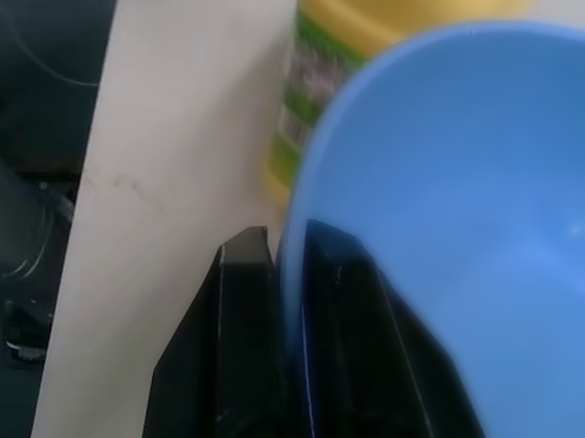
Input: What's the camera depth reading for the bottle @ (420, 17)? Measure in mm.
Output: 150
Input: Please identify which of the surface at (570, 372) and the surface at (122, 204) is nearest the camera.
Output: surface at (570, 372)
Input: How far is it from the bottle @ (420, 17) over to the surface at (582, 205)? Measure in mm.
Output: 67
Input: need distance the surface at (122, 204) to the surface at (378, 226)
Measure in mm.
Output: 183
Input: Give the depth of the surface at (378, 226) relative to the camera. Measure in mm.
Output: 137
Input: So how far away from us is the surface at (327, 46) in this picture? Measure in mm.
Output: 174
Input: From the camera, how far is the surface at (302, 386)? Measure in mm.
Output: 73
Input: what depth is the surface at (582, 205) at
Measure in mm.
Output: 148
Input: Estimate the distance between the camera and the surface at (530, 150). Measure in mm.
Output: 140
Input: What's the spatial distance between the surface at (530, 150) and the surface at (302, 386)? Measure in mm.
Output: 97
